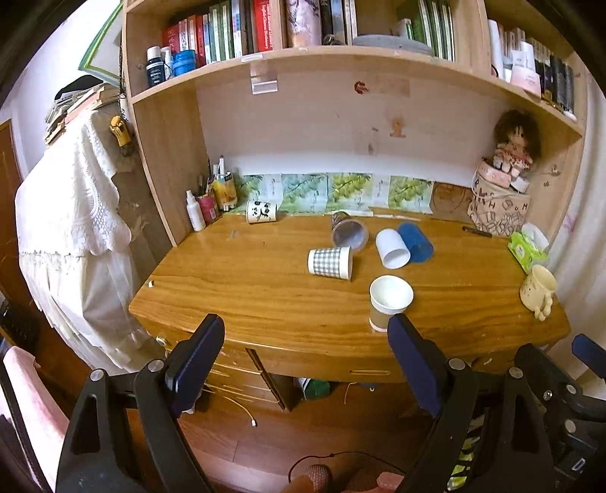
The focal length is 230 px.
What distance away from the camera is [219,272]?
535 mm

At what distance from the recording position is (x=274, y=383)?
0.605 meters

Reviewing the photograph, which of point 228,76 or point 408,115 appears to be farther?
point 408,115

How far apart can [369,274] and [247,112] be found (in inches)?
23.73

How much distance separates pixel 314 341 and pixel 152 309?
14.82 inches

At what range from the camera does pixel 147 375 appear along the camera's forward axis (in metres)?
0.063

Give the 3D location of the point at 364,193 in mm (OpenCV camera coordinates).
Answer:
(206, -201, 743)

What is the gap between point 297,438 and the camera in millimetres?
758

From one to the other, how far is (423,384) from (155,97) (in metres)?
0.730

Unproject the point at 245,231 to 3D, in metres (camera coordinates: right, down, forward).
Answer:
(-0.169, -0.063, 0.664)

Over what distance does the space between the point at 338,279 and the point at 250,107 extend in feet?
1.903

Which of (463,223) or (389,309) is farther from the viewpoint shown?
(463,223)

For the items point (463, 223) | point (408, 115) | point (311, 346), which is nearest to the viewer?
point (311, 346)

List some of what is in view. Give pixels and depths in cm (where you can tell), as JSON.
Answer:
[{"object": "blue cup", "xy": [416, 242], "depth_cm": 48.0}, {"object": "wooden desk", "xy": [246, 288], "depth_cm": 48.8}, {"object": "checked cup", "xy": [330, 262], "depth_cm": 46.0}, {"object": "white cup", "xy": [392, 248], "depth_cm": 47.5}, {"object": "brown-sleeved paper cup", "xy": [389, 303], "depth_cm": 34.2}, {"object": "clear cup", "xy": [349, 232]}]

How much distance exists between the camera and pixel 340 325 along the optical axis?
402 mm

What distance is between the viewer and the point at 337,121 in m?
0.610

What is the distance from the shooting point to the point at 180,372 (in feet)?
0.224

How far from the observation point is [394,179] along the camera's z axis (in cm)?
69.0
